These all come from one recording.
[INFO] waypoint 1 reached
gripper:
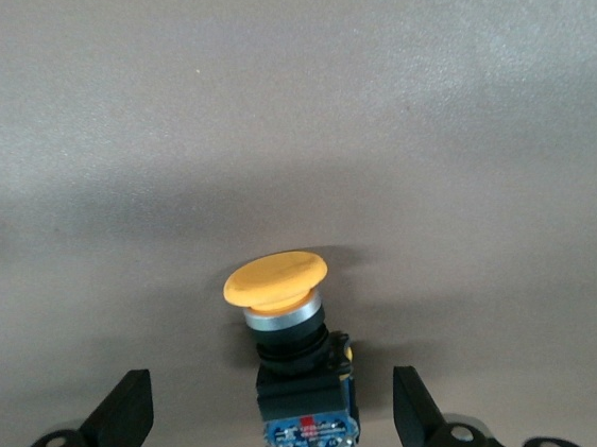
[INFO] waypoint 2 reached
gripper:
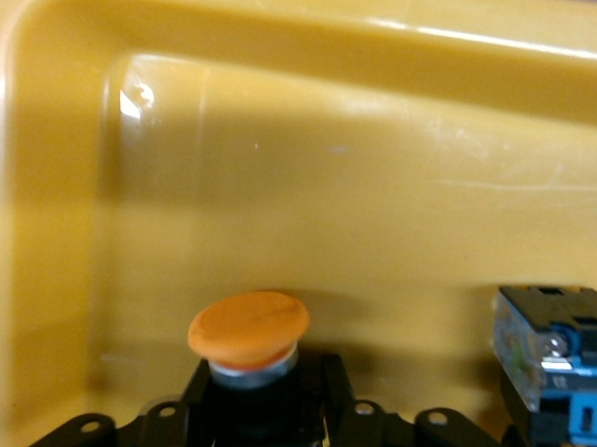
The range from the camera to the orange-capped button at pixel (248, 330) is 5.0 in.
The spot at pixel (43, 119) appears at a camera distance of 5.1 in.
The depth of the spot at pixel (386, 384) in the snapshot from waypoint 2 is 6.0 in.
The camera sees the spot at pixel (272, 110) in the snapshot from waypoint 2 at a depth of 5.4 in.
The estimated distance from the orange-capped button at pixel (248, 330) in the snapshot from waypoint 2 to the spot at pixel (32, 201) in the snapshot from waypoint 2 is 3.2 in.
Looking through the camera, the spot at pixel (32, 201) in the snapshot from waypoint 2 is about 5.2 in away.
